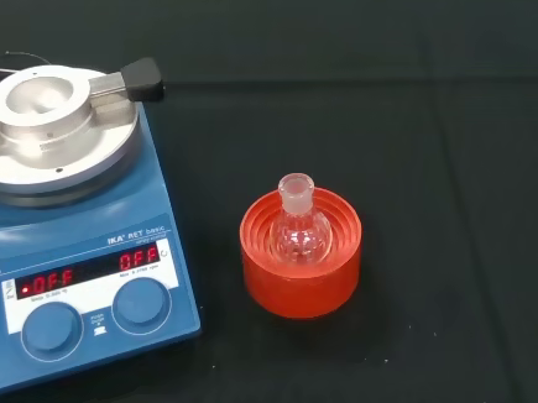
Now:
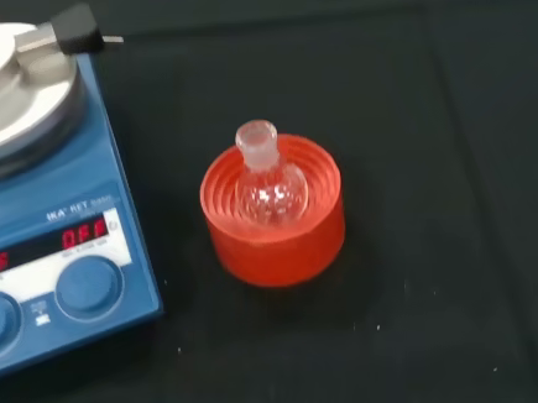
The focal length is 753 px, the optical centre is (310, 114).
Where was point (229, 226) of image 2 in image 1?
[263, 262]
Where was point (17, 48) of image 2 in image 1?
[92, 93]
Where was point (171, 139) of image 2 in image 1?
[207, 181]
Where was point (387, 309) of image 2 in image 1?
[394, 345]
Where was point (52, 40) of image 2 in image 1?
[122, 88]
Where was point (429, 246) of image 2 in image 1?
[432, 294]
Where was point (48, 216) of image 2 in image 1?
[109, 241]
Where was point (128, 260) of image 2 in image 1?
[175, 284]
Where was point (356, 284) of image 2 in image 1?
[368, 322]
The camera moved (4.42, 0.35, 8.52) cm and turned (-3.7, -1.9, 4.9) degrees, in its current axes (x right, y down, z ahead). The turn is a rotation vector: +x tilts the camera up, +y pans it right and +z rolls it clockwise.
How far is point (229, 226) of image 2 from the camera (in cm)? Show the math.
Match in image 1: (263, 262)
Lens distortion: small
Without the rotation = (263, 262) rotated by (3.7, 1.9, -4.9) degrees = (299, 214)
Disparity in x = 299 - 229 = 70 px
Pixels from centre = 299 - 310 = -11 px
Depth = (focal length * move right - pixels from centre * move ahead) / disparity = (753 * 4.42 - (-11) * 8.52) / 70 = (3328.26 - (-93.72)) / 70 = 3421.98 / 70 = 48.9 cm
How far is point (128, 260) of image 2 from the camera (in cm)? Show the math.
Match in image 1: (175, 284)
Lens distortion: small
Without the rotation = (175, 284) rotated by (3.7, 1.9, -4.9) degrees = (215, 242)
Disparity in x = 215 - 128 = 87 px
Pixels from centre = 215 - 310 = -95 px
Depth = (focal length * move right - pixels from centre * move ahead) / disparity = (753 * 4.42 - (-95) * 8.52) / 87 = (3328.26 - (-809.4)) / 87 = 4137.66 / 87 = 47.6 cm
